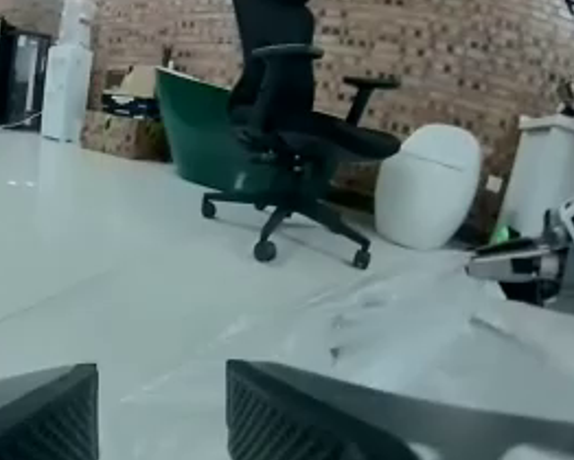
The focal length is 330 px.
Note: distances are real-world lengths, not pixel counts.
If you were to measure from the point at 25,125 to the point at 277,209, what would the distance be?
3.034 m

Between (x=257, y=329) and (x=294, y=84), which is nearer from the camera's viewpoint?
(x=257, y=329)

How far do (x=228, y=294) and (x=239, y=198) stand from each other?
59.3 centimetres

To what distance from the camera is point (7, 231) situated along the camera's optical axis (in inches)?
27.73

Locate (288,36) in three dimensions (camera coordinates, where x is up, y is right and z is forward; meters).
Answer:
(0.810, 0.044, 1.305)

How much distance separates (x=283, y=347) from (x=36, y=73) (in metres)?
3.435

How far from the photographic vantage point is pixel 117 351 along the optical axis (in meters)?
0.482

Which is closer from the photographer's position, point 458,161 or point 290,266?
point 290,266

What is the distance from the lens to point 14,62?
2255 millimetres

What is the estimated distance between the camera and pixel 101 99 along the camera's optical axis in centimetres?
211.6

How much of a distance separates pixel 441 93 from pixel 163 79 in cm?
168.1

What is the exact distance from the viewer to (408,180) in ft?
5.022

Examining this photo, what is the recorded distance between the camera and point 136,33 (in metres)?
2.331

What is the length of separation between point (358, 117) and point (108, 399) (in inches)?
53.05

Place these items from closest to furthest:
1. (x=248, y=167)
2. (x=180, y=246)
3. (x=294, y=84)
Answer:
1. (x=180, y=246)
2. (x=294, y=84)
3. (x=248, y=167)

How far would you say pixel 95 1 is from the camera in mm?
2331

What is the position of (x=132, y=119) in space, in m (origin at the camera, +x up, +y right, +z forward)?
(0.791, -1.049, 2.070)

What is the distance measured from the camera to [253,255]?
1.061 m

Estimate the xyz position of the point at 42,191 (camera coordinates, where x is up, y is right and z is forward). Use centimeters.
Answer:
(15.0, -96.1, 107.5)

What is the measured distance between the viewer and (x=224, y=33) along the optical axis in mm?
2191

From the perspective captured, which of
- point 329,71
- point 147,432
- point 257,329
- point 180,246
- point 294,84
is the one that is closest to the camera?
point 147,432

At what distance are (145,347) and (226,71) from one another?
221.8cm
